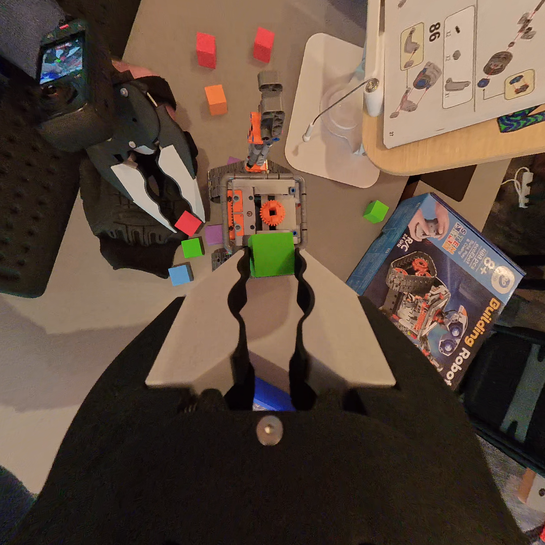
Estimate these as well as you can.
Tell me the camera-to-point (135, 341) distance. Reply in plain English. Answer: About 7.3 cm.
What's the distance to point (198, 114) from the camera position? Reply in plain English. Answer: Its depth is about 35.1 cm.
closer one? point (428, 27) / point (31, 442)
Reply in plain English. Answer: Point (428, 27) is nearer.
